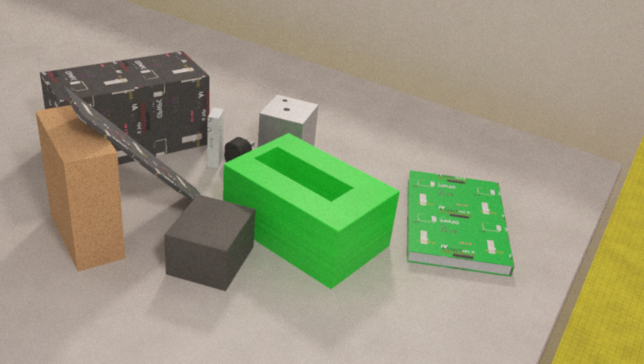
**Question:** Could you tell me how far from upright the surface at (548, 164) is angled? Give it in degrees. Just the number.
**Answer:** 90

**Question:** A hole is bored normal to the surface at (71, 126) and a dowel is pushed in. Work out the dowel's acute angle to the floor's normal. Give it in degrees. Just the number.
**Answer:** 0

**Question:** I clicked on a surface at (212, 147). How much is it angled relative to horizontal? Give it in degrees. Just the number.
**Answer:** 90

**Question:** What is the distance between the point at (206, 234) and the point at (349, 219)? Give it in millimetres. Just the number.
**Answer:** 147

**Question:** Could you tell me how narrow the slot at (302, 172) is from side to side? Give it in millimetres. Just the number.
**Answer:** 40

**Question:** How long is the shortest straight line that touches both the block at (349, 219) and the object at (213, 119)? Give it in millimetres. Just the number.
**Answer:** 85

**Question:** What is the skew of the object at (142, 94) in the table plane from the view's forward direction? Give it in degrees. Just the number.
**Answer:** 53

